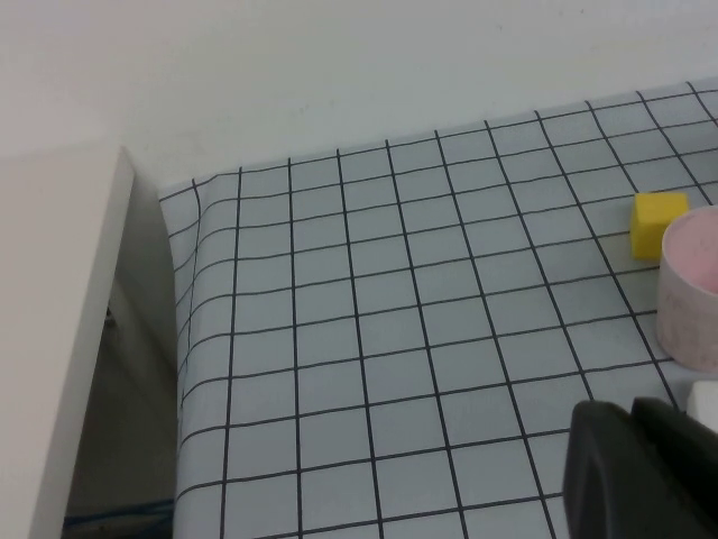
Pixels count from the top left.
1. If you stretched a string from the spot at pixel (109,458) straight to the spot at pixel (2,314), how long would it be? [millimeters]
657 mm
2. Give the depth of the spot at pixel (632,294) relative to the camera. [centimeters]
54 cm
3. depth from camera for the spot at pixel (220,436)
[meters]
0.50 m
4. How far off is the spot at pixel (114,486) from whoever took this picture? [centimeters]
120 cm
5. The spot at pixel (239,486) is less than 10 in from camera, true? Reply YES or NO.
NO
